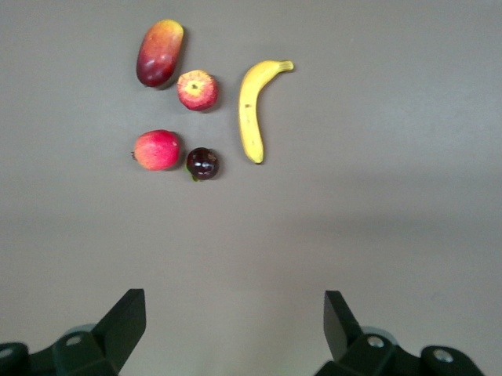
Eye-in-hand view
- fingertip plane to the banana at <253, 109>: 0.391 meters
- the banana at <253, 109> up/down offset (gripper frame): up 0.174 meters
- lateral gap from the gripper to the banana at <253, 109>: right 0.010 meters
